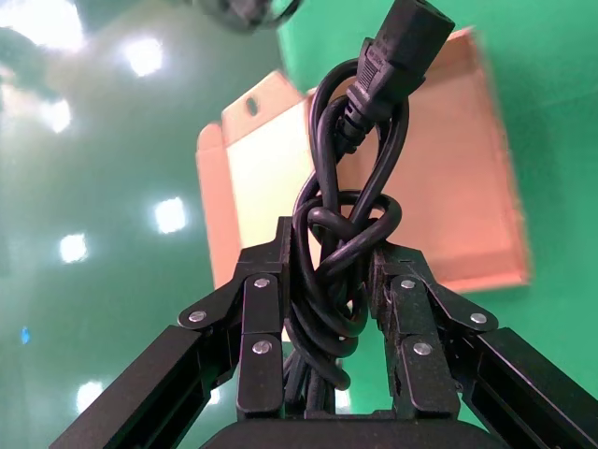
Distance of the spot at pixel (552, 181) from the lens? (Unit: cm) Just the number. 37.5
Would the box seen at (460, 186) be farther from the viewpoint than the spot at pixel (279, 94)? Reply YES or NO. NO.
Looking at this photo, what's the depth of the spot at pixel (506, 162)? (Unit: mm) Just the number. 393
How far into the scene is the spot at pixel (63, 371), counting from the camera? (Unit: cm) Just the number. 80.5
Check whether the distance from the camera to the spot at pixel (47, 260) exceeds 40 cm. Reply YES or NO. YES.
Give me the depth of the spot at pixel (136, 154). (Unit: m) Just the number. 0.679
